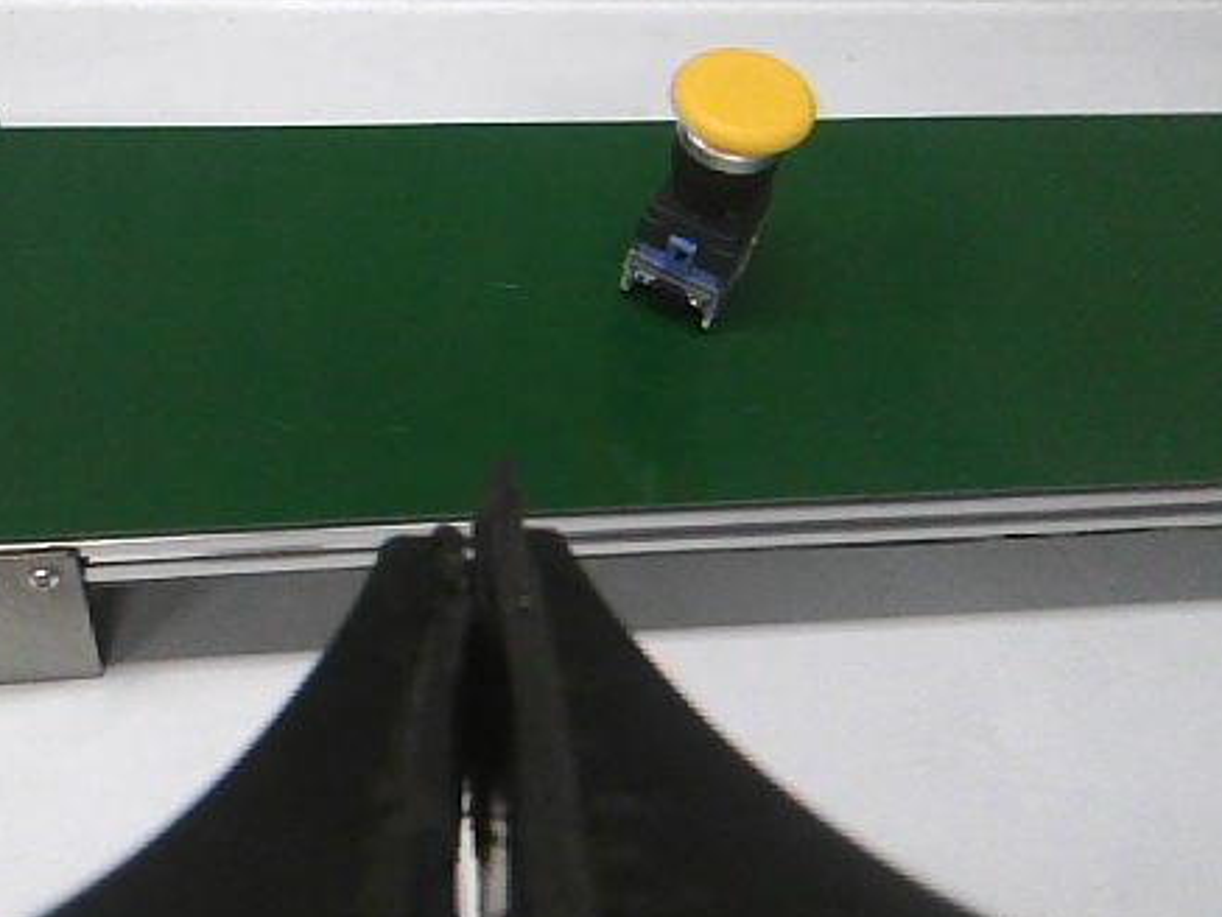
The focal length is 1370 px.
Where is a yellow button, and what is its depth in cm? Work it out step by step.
Position in the image: (745, 104)
Edges: (675, 102), (815, 102)
Size in the image = 815 - 675 = 140 px
Physical size: about 3.6 cm
Distance = focal length * physical size / size in the image = 1370 * 3.6 / 140 = 35.2 cm
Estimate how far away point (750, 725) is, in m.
0.40
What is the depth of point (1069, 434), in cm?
38.9
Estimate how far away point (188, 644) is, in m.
0.40
